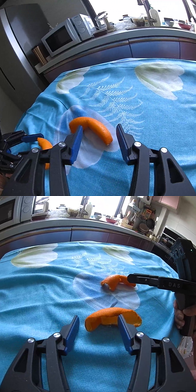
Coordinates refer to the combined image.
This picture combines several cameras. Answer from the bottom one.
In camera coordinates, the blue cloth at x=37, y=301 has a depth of 128 mm.
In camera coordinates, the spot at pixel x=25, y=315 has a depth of 106 mm.
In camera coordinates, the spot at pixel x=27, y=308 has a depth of 112 mm.
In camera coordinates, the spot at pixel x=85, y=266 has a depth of 227 mm.
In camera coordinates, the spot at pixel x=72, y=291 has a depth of 162 mm.
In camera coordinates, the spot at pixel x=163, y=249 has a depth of 1126 mm.
